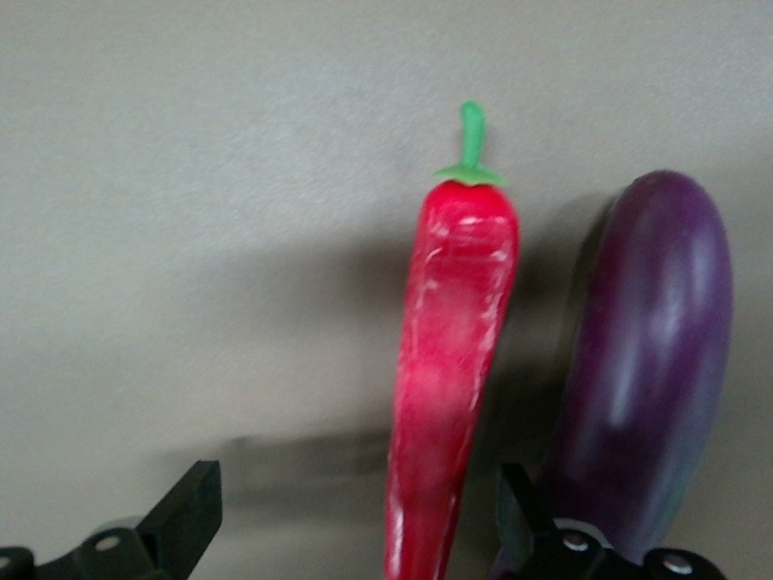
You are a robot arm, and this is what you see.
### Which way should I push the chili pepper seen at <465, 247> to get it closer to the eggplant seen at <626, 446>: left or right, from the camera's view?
Right

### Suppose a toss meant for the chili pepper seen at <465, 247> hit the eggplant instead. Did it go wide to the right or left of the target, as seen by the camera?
Right

